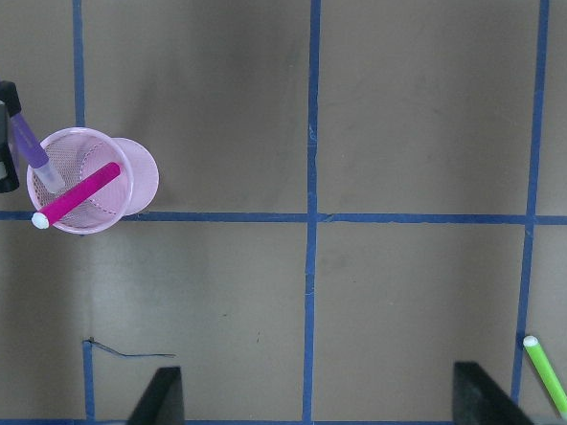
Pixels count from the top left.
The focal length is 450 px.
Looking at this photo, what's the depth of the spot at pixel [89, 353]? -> 49.5cm.
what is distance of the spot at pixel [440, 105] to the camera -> 47.1cm.
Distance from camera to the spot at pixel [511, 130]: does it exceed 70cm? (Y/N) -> N.
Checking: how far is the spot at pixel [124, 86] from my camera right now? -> 46.4cm.
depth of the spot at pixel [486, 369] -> 50.6cm.
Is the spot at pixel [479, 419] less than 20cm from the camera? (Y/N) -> Y.
